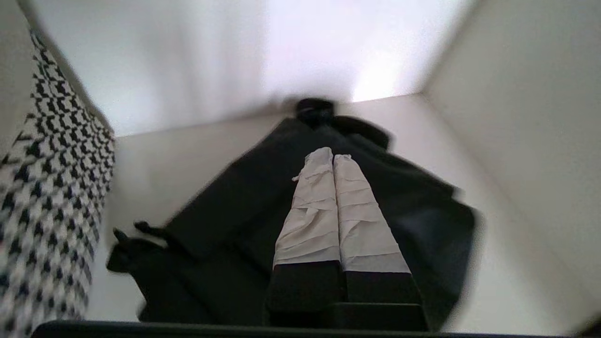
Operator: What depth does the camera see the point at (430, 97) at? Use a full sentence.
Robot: The point at (430, 97) is at a depth of 70.6 cm.
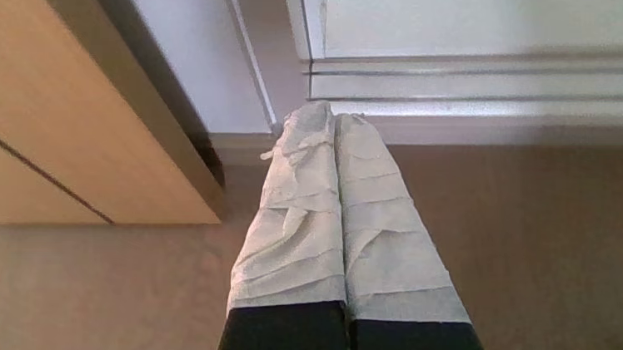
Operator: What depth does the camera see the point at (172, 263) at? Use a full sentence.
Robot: The point at (172, 263) is at a depth of 71.6 cm.
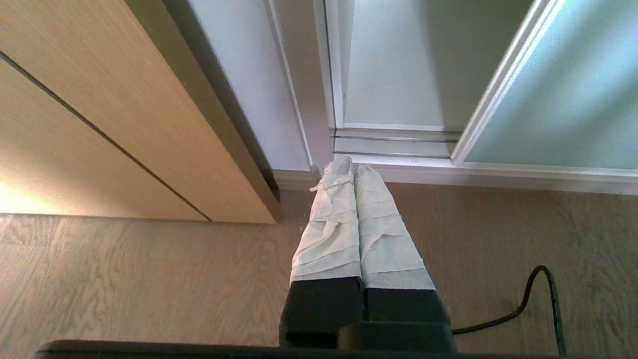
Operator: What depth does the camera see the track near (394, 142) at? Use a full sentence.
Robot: The track near (394, 142) is at a depth of 72.1 cm.
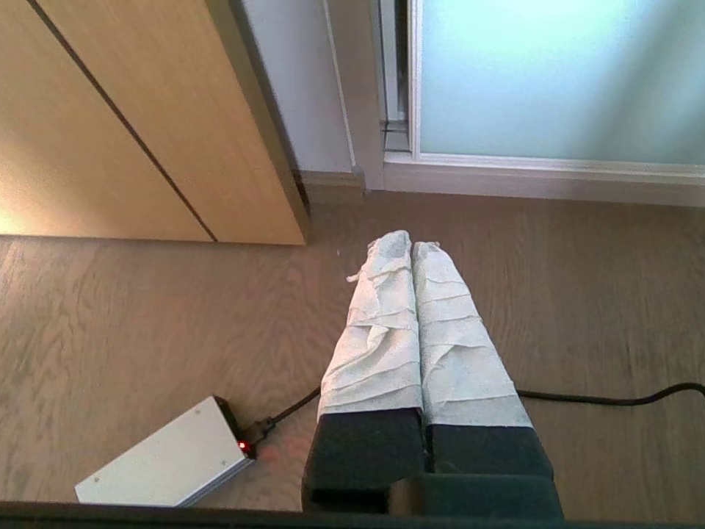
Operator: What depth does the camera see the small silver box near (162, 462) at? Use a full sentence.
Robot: The small silver box near (162, 462) is at a depth of 62.6 cm.
